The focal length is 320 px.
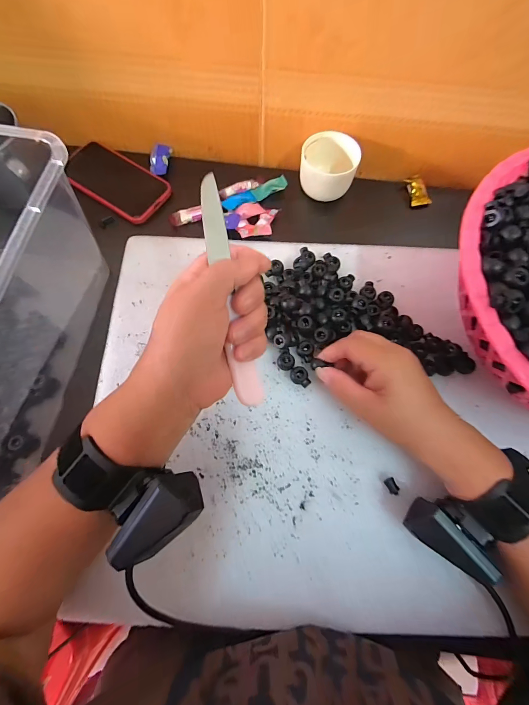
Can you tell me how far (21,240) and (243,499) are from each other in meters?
0.27

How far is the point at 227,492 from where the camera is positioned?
0.970 ft

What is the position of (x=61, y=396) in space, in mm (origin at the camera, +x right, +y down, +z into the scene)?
(-207, 45, 329)

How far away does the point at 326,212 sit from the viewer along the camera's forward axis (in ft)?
1.39

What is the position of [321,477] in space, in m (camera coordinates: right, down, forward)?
(0.053, 0.117, 0.301)

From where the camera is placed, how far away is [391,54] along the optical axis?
315 millimetres

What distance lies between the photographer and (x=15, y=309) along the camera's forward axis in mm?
358

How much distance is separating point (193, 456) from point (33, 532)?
0.419 ft

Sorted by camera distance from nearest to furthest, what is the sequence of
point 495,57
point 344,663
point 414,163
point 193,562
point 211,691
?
point 211,691, point 344,663, point 193,562, point 495,57, point 414,163

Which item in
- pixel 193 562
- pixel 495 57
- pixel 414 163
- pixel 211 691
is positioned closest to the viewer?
pixel 211 691

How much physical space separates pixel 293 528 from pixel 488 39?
48.4 cm

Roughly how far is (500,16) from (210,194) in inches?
12.42

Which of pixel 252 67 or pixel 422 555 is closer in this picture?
pixel 422 555

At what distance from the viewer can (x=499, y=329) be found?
0.24m

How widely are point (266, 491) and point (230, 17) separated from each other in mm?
439

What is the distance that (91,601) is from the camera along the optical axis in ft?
0.90

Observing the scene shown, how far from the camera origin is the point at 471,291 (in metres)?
0.25

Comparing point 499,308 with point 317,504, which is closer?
point 499,308

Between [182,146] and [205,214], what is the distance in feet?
0.91

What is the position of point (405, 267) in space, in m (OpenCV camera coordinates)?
(0.162, -0.097, 0.372)

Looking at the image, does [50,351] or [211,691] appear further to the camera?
[50,351]

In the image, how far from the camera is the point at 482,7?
0.920 ft

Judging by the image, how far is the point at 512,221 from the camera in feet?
0.88
